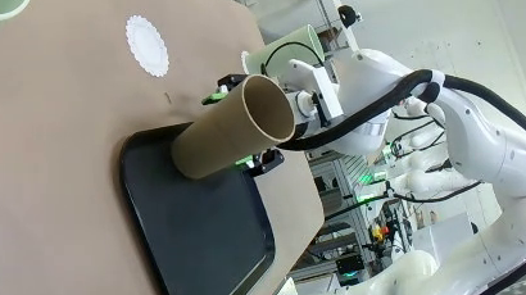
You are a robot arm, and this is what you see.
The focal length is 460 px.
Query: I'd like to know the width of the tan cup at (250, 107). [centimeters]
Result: 8.0 centimetres
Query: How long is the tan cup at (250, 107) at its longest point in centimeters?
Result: 16.8 centimetres
